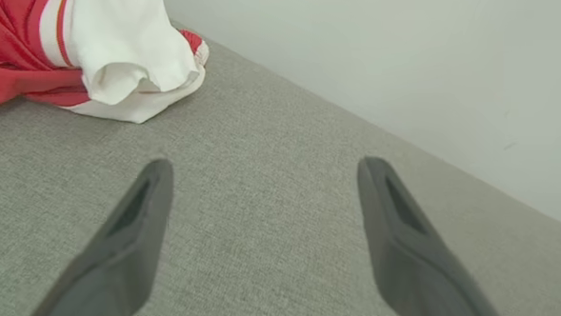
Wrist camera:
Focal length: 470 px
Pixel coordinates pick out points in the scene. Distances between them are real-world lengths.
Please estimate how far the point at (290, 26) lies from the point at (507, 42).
27.0 cm.
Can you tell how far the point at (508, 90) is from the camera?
60.3 cm.
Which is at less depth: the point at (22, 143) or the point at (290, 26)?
The point at (22, 143).
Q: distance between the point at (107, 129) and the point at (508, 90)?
51.9 cm.
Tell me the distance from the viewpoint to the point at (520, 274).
35.8 cm.
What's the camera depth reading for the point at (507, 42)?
57.5 cm.
